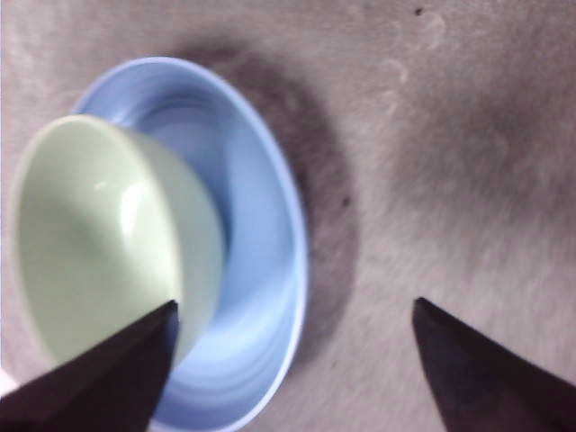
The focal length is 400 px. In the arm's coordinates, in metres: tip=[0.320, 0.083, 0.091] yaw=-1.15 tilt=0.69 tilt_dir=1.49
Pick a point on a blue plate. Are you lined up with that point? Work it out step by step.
Blue plate: at (166, 98)
Going straight down, the gripper lands at: (384, 276)
Error right in the image ≈ -0.126 m
Error up in the image ≈ 0.087 m
Image right, in the arm's axes = (cos(yaw), sin(yaw)) = (cos(-1.15), sin(-1.15)) = (0.408, -0.913)
Image up, in the arm's axes = (-sin(yaw), cos(yaw)) = (0.913, 0.408)
Move = error right × image right + error up × image up = -0.126 × (0.408, -0.913) + 0.087 × (0.913, 0.408) = (0.028, 0.151) m
New position = tip + move = (0.320, 0.083) + (0.028, 0.151) = (0.348, 0.234) m
Length of the move = √(0.028² + 0.151²) = 0.154 m
Lined up (within 0.02 m)? 0.154 ≥ 0.02, so no
